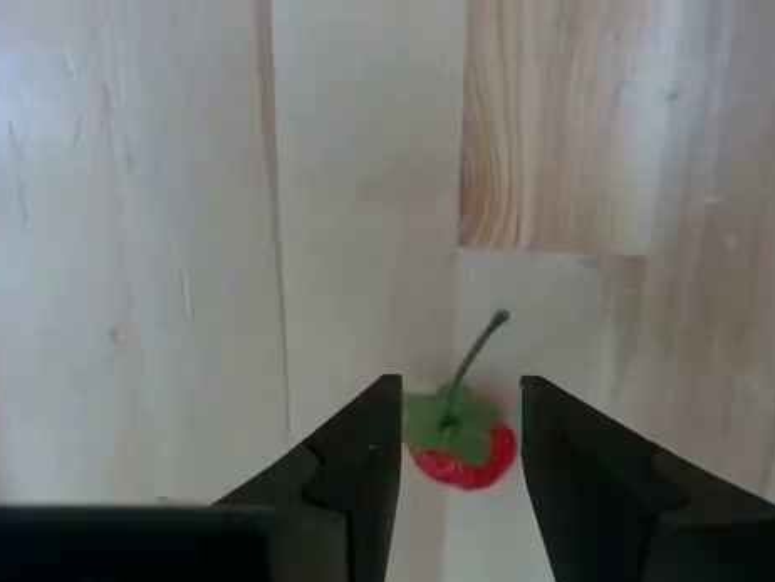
* **fingertips to the thin green stem:** Right: 11mm, up: 6mm, forward: 27mm.
* **the strawberry at (460, 438) depth value:** 138mm.
